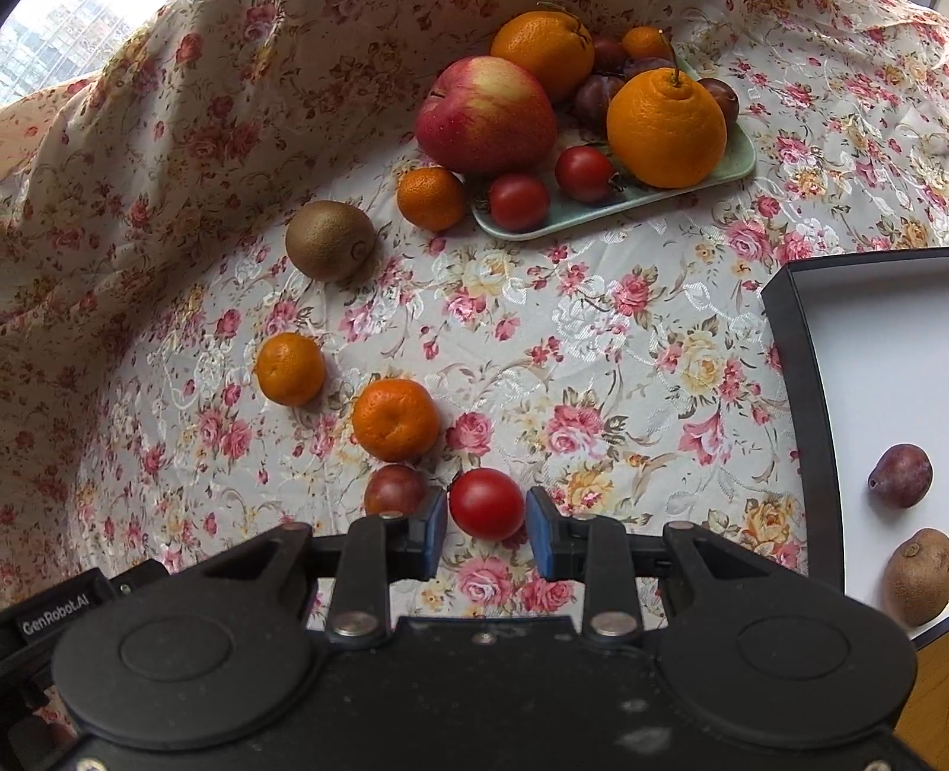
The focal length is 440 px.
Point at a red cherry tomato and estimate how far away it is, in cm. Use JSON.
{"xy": [487, 503], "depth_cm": 19.5}
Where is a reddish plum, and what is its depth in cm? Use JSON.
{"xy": [395, 490], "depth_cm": 20.4}
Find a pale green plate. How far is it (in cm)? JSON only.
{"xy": [650, 195], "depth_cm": 22.2}
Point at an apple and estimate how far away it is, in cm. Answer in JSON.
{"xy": [487, 116], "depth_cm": 19.1}
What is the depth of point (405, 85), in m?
0.259
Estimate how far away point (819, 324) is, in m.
0.192
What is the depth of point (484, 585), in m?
0.212
